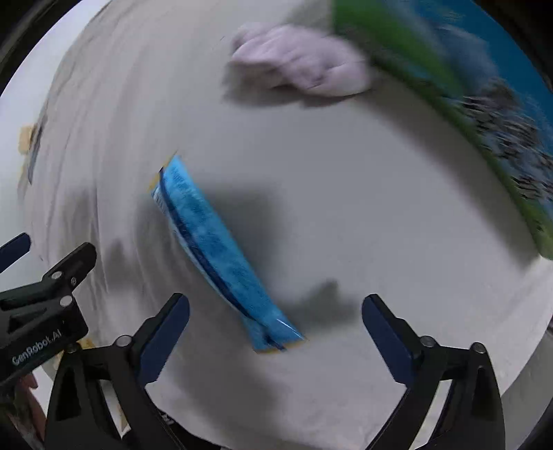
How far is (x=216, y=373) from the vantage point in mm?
135

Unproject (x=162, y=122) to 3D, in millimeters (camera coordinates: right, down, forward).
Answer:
(-79, -79, 117)

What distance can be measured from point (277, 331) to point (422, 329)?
102 mm

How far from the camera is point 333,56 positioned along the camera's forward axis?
3.41 inches

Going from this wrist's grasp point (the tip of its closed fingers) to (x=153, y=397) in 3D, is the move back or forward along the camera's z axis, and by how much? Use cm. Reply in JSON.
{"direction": "forward", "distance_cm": 2.7}

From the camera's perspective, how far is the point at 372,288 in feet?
0.373

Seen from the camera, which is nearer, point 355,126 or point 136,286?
point 355,126

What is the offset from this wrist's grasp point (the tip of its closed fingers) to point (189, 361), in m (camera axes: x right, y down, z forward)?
(-0.069, 0.064, 0.007)

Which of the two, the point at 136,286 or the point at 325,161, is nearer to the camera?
the point at 325,161

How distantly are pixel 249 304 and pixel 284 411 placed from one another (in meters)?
0.110

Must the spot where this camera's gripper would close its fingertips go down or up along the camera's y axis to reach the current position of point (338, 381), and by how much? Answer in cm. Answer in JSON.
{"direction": "down", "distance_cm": 7.0}

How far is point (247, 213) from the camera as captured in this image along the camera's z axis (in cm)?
11.8

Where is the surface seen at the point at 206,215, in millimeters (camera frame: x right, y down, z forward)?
(-40, -11, 118)

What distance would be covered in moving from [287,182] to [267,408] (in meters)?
0.177

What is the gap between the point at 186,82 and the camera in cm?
11.2

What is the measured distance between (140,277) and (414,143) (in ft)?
0.680

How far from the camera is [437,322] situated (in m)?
0.110

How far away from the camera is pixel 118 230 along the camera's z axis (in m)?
0.130

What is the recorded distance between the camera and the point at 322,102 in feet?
0.346

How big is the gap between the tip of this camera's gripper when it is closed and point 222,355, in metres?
0.064

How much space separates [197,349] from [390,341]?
0.130m

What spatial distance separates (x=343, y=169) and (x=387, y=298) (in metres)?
0.081

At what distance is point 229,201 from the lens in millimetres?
118

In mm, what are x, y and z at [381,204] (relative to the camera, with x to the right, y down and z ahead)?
(59, -17, 108)
